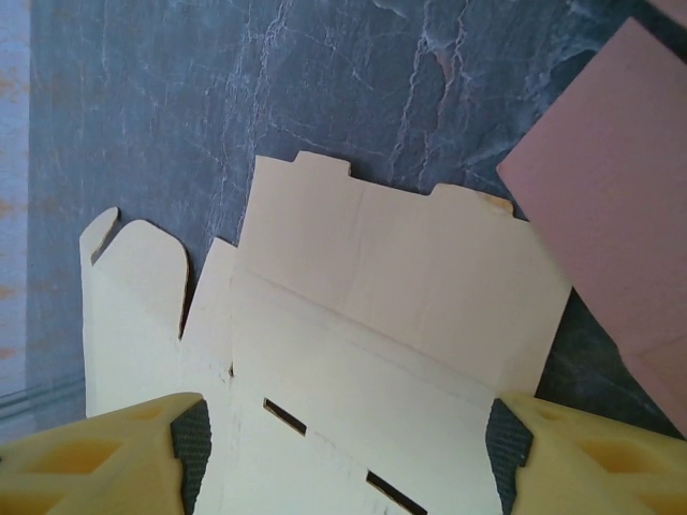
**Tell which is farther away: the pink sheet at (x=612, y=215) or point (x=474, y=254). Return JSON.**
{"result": "point (x=474, y=254)"}

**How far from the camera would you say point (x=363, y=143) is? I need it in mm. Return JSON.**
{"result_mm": 116}

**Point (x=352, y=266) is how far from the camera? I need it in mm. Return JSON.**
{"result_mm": 120}

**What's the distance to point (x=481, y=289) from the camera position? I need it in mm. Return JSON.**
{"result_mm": 95}

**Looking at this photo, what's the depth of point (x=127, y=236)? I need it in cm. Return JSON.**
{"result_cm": 24.6}

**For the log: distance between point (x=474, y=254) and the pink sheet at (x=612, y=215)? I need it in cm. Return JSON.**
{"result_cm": 2.9}

